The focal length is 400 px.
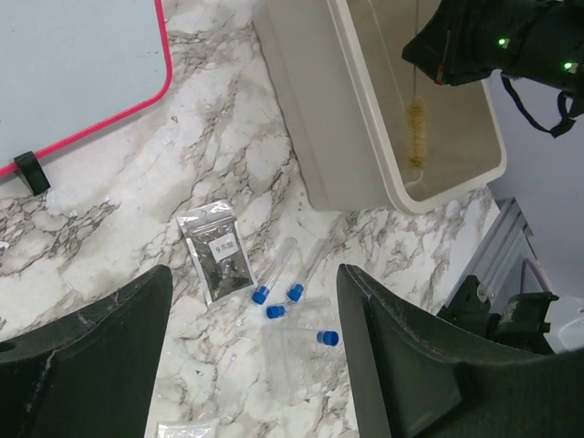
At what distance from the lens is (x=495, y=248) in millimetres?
707

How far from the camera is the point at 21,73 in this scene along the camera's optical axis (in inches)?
9.74

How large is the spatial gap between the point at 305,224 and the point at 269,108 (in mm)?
141

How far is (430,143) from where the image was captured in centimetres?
51.3

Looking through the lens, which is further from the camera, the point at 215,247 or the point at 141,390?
the point at 215,247

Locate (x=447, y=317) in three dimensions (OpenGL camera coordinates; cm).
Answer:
(22.8, -14.4, -58.7)

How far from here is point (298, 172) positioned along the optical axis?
47.0 cm

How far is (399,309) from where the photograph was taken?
3.86 inches

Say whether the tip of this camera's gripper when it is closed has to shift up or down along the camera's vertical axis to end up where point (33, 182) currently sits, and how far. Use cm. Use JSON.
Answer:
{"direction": "up", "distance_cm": 4.8}

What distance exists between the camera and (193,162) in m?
0.39

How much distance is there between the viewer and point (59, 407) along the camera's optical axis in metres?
0.07

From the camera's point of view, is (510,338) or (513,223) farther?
(513,223)

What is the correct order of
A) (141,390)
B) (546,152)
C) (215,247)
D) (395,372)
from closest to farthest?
1. (395,372)
2. (141,390)
3. (215,247)
4. (546,152)

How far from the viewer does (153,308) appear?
12.1 cm

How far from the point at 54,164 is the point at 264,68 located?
0.25 m

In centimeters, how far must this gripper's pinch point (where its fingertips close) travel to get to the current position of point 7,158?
23.0

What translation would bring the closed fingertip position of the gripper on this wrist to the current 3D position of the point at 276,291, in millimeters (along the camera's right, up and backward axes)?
(-4, -58, -279)

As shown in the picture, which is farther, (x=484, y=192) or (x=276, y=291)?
(x=484, y=192)

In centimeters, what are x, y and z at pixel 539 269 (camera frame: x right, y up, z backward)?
(48.9, -10.0, -79.4)

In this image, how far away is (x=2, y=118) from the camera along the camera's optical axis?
0.826 feet

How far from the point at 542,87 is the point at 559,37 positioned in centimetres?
38.5

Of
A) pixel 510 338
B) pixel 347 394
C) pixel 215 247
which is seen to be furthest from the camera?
pixel 510 338

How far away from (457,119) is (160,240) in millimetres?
373

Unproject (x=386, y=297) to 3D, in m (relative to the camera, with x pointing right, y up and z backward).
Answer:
(0.026, -0.021, -0.109)

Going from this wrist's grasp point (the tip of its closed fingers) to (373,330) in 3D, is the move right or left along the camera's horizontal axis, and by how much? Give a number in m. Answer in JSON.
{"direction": "right", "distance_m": 0.034}

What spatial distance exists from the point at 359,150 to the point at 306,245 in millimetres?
140

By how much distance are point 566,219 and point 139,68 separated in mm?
744
